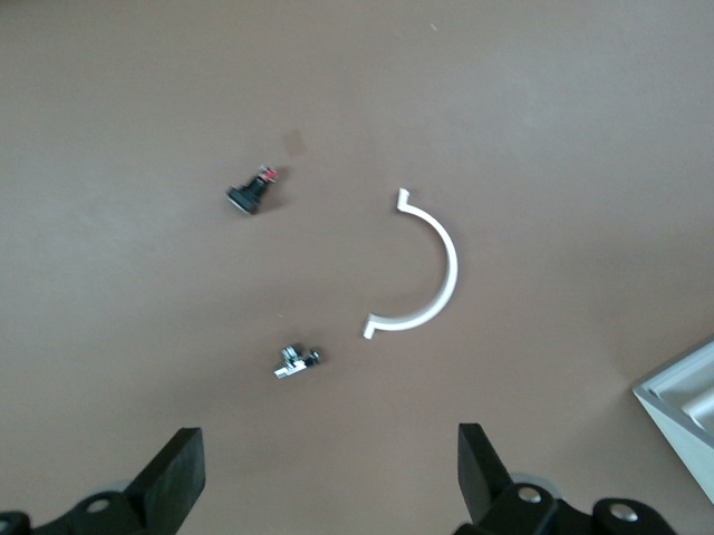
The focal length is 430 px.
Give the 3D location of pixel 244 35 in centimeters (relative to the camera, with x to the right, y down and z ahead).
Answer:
(-14.0, -28.8, 51.9)

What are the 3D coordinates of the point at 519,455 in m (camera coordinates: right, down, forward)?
(0.221, 0.255, 0.597)

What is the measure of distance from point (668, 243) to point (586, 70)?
0.238 m

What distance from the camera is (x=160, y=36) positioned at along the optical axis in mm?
523

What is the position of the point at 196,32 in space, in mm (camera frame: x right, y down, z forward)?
(-199, -292, 521)

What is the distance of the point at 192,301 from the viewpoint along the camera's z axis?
58.1cm

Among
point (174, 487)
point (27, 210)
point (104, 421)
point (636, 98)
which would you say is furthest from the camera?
point (104, 421)

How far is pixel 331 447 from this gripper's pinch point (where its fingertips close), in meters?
0.483

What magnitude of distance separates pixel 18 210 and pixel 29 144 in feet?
0.291

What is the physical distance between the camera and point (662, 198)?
0.529 metres

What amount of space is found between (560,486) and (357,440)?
0.960ft

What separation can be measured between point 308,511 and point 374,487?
10.5 cm

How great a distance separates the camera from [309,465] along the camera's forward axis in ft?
2.019

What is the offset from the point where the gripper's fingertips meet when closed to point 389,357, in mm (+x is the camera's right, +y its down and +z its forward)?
(50, 52, 417)

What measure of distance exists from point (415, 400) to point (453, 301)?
0.148 m

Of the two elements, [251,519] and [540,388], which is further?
[251,519]

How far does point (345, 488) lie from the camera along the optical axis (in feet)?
2.031

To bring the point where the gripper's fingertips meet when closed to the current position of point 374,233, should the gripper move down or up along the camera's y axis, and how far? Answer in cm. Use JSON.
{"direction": "up", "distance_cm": 11.2}

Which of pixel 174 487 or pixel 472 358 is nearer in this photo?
pixel 174 487

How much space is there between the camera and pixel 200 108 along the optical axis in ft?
1.760

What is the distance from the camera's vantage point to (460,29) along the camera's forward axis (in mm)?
507

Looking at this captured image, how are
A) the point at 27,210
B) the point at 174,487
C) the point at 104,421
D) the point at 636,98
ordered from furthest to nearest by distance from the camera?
the point at 104,421 → the point at 27,210 → the point at 636,98 → the point at 174,487

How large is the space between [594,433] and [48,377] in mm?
768

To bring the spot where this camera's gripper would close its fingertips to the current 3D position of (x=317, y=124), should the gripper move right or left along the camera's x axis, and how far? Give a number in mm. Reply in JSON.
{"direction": "left", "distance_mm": 43}

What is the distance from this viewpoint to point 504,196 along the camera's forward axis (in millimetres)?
538

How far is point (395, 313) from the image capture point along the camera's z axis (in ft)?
1.872
